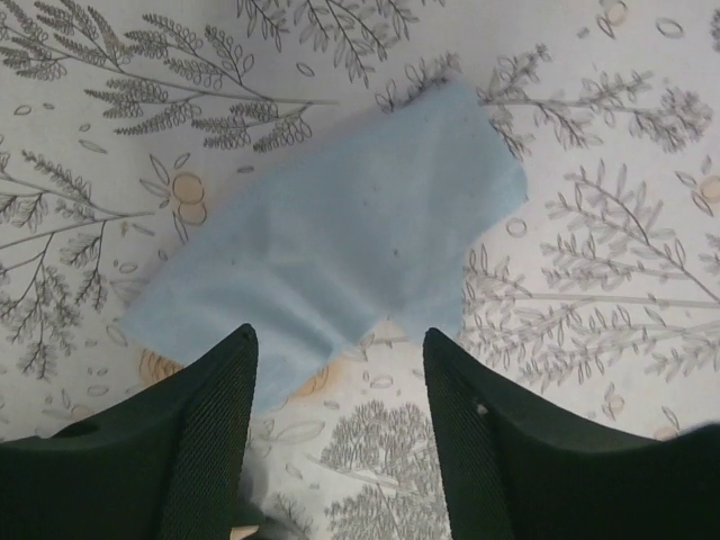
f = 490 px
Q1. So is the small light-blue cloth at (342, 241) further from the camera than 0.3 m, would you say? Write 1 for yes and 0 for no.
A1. 0

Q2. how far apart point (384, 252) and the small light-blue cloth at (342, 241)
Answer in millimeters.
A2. About 15 mm apart.

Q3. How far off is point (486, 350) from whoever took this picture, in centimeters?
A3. About 17.7 cm from the camera.

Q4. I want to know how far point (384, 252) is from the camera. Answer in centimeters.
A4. I'd estimate 16.3 cm.

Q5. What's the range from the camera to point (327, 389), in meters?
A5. Its depth is about 0.185 m.

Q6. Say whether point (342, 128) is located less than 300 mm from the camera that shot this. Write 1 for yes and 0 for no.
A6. 1

